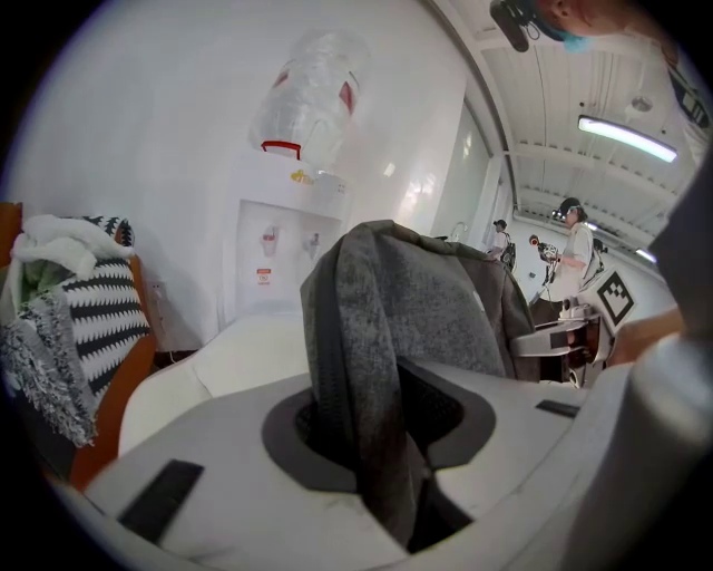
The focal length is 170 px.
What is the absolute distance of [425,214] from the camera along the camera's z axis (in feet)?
3.374

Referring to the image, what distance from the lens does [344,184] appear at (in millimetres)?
375

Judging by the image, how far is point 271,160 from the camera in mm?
259

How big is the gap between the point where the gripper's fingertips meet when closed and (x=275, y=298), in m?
0.361

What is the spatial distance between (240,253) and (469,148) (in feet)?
6.378

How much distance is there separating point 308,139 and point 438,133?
39.08 inches

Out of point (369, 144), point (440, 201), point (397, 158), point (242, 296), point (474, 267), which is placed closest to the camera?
point (474, 267)

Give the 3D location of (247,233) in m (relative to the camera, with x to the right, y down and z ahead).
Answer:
(-0.232, -0.099, 0.291)

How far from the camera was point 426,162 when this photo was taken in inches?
33.34

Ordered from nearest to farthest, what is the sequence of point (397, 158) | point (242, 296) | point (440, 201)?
point (242, 296)
point (397, 158)
point (440, 201)

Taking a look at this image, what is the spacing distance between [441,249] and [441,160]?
3.739 ft

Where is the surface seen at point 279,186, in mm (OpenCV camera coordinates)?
(-170, -193, 289)

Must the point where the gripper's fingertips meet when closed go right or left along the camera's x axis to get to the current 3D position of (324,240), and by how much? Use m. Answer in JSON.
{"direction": "left", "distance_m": 0.106}

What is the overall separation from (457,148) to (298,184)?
1.483 metres

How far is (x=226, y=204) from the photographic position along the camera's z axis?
24.6 cm

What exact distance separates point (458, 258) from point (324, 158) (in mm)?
404

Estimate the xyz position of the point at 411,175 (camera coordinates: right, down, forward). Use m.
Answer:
(0.265, -0.595, 0.822)

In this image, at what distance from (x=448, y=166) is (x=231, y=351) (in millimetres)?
1481

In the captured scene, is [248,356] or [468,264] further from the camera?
[248,356]

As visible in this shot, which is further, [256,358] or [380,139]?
[380,139]

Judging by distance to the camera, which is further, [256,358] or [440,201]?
[440,201]

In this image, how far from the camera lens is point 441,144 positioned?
86.4cm

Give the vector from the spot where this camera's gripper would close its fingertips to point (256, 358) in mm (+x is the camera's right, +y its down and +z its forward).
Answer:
(-203, 85, 151)

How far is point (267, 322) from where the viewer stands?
12.43 inches

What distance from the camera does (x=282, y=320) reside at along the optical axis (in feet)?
1.105

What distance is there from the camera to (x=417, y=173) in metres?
0.841

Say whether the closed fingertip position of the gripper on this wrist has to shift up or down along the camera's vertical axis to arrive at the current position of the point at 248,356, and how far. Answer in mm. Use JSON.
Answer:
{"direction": "down", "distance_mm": 81}
